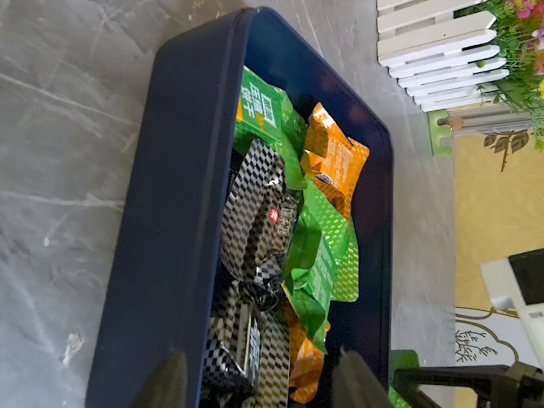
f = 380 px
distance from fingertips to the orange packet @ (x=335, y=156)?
0.184 m

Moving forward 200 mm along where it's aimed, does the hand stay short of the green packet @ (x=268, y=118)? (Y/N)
N

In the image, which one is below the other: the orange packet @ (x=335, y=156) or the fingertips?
the fingertips

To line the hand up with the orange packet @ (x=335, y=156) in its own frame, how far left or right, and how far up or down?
right by 0.057 m / down by 0.029 m

